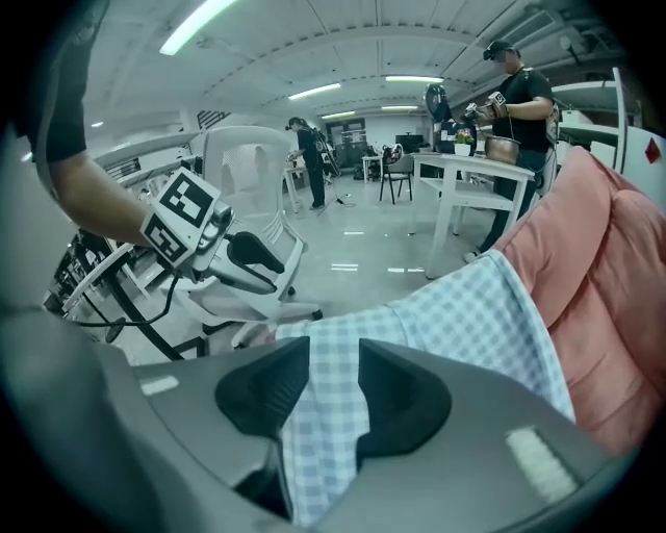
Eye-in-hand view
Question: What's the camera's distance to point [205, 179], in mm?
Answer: Close to 226 mm.

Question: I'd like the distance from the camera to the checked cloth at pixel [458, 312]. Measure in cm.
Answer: I'd estimate 17.0 cm.

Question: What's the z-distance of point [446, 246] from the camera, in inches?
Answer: About 51.7 in.

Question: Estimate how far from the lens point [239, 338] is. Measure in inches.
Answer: Its depth is about 28.7 in.

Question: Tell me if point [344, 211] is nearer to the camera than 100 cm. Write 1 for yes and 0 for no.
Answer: 0

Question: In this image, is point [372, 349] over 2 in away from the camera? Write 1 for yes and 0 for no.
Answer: 1

